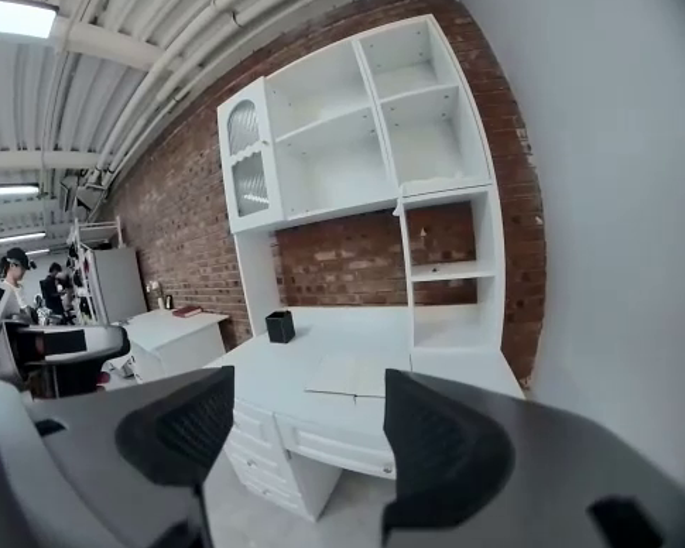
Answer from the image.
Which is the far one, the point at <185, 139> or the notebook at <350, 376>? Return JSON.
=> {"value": "point at <185, 139>"}
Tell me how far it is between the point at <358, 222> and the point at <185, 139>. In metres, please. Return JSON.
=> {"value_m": 1.665}
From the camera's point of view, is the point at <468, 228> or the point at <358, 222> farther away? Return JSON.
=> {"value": "point at <358, 222>"}
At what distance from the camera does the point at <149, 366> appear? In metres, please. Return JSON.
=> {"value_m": 1.120}
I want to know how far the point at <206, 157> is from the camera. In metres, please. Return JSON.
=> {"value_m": 1.261}
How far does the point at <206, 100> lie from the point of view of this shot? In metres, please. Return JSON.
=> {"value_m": 1.173}
